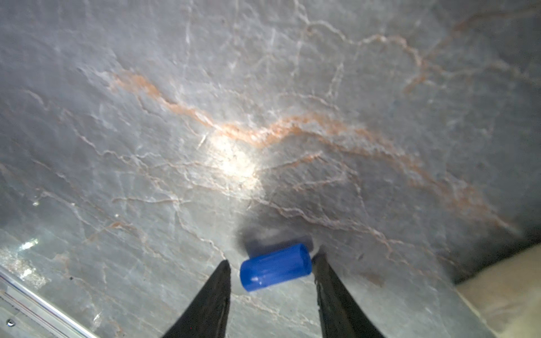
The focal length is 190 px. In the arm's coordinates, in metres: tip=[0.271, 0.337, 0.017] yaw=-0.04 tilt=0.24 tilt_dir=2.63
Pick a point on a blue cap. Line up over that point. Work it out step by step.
Blue cap: at (279, 266)
Where the gripper would land: (271, 271)
Error right in the picture ≈ 0.004 m
Error up in the picture ≈ 0.004 m
Picture right, in the arm's axes = (cos(yaw), sin(yaw)) = (cos(-0.04), sin(-0.04)) = (0.999, -0.040)
Picture up, in the arm's axes = (-sin(yaw), cos(yaw)) = (0.040, 0.999)
Move = error right × picture right + error up × picture up = 0.004 × (0.999, -0.040) + 0.004 × (0.040, 0.999) = (0.004, 0.004) m
Target = tip + move = (0.271, 0.337) + (0.004, 0.004) = (0.275, 0.341) m
Distance to move = √(0.004² + 0.004²) = 0.006 m
Already lined up (within 0.02 m)? 0.006 < 0.02, so yes
